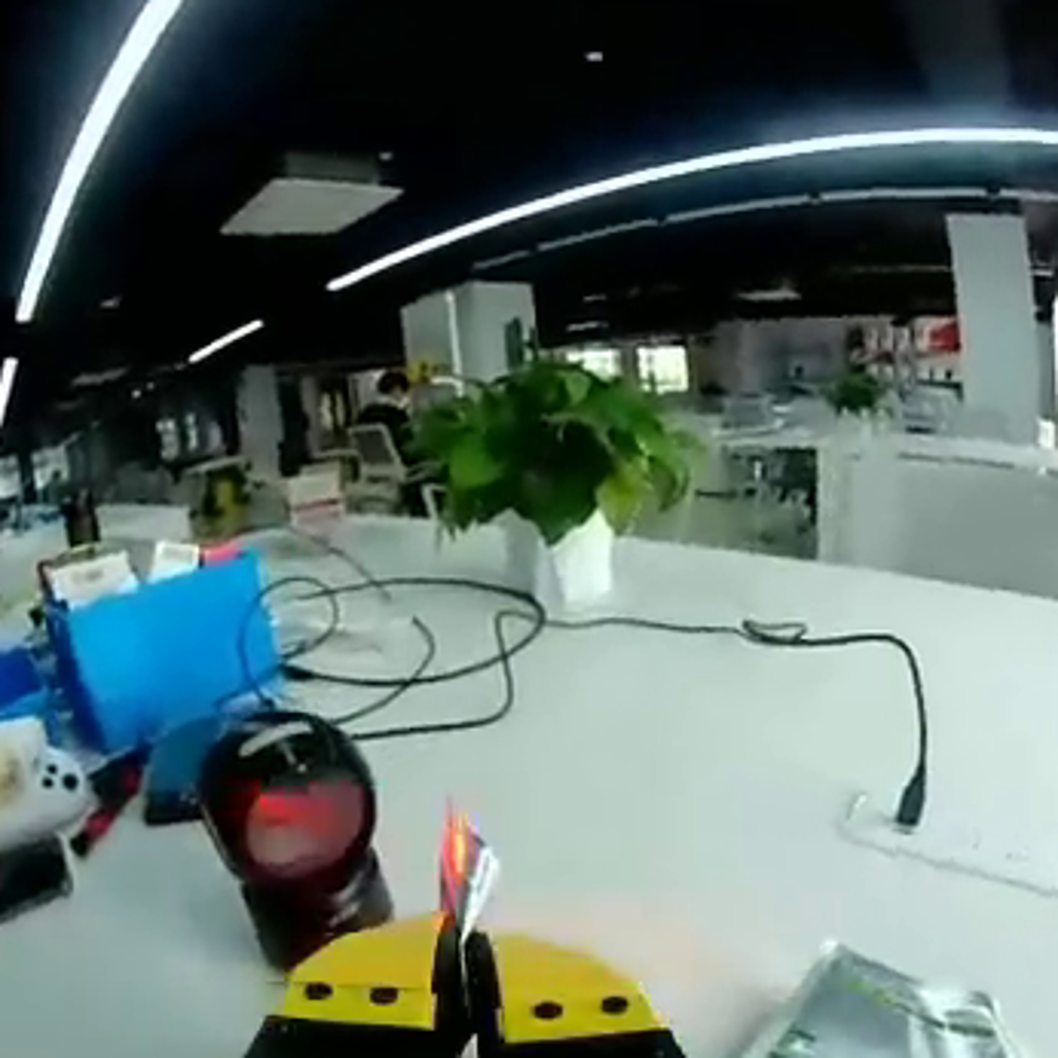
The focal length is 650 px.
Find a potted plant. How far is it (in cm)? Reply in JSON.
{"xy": [554, 469], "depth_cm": 73.0}
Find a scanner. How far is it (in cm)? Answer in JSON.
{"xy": [295, 830], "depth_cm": 28.3}
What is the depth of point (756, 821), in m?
0.384
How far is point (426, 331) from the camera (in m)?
5.405
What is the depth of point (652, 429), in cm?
73.5
